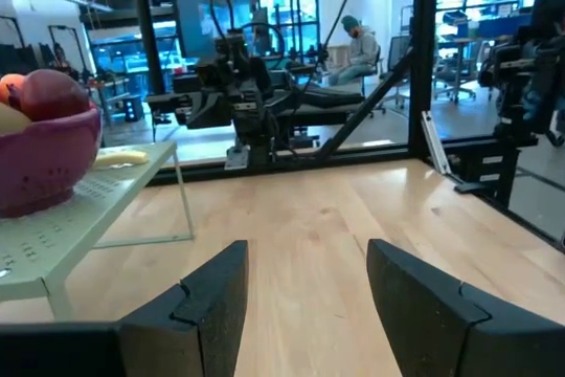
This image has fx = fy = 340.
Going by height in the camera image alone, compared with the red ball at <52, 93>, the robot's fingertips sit lower.
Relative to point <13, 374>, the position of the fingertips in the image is higher.
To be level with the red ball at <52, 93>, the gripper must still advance 16.6 cm.
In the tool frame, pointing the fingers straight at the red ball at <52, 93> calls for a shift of 17.9 cm to the left and 3.8 cm up.
